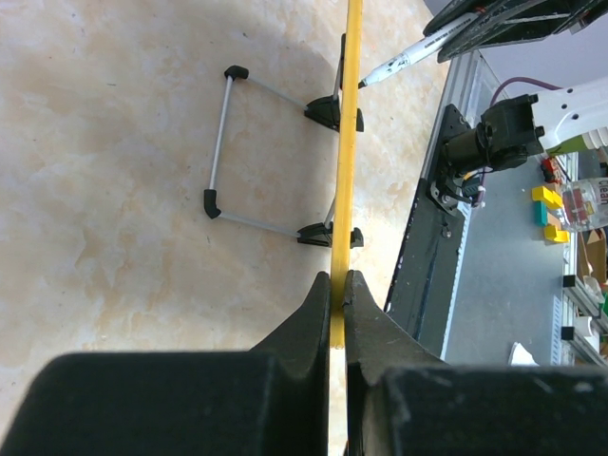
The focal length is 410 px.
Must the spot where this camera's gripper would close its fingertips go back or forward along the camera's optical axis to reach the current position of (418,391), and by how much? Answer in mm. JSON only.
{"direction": "back", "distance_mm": 118}

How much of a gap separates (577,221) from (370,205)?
66.7 cm

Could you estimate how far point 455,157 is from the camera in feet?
1.992

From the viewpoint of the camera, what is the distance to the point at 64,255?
0.297m

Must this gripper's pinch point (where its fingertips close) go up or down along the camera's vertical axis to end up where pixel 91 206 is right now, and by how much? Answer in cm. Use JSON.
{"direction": "up", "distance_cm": 3.5}

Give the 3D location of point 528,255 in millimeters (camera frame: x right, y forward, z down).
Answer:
(448, 778, 54)

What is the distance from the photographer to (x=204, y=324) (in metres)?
0.350

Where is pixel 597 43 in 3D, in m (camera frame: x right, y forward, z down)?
(0.547, 0.712, -0.345)

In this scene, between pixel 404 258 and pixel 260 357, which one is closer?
pixel 260 357

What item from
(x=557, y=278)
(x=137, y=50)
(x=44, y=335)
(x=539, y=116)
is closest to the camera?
(x=44, y=335)

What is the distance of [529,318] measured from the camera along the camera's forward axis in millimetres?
726

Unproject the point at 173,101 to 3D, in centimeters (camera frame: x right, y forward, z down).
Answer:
(-11.3, 36.8, -11.1)

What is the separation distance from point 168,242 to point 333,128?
0.238m

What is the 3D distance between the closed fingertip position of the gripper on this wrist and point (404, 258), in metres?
0.402

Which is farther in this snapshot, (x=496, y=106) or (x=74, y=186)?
(x=496, y=106)

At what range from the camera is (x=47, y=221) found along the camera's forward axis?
0.295 metres

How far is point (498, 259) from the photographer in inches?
27.27

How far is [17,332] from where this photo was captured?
0.897 ft

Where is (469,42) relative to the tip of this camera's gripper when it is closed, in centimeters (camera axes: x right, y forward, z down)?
(8.4, 8.4, -12.8)

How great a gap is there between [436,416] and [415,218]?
1.810 ft

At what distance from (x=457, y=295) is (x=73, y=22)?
546 mm

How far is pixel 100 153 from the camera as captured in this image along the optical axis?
32.4 centimetres

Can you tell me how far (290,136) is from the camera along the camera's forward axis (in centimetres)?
44.6

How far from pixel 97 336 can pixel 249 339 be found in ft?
0.403

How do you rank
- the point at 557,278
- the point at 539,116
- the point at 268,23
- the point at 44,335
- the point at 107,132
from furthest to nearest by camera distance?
the point at 557,278 > the point at 539,116 > the point at 268,23 > the point at 107,132 > the point at 44,335

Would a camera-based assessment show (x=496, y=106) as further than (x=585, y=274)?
No

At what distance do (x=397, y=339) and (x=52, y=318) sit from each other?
277 millimetres
